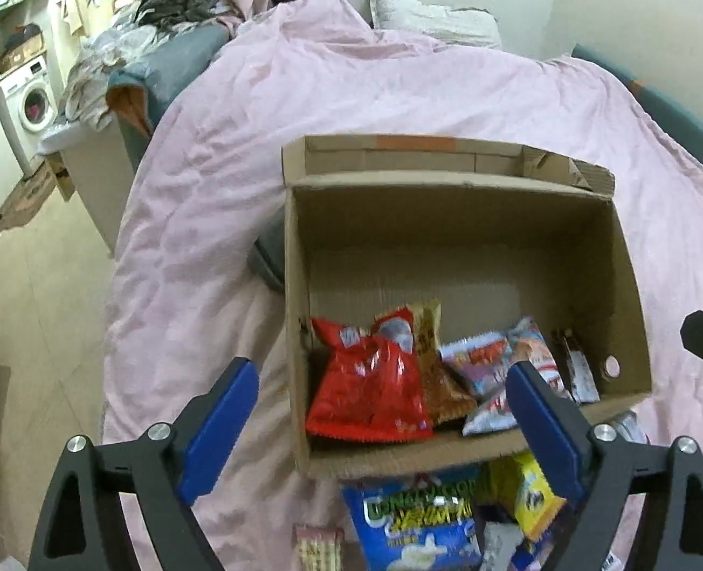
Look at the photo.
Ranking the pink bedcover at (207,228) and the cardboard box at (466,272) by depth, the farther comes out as the pink bedcover.
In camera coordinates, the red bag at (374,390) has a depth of 8.4 inches.
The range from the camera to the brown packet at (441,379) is 9.7 inches.
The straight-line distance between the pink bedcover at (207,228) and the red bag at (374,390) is 10.6 inches.
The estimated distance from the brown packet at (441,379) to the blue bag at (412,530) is 4.7 inches.
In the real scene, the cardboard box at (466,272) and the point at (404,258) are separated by 2.4 inches, point to point.
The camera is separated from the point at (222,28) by 21.8 inches.
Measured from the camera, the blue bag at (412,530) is 6.6 inches away.
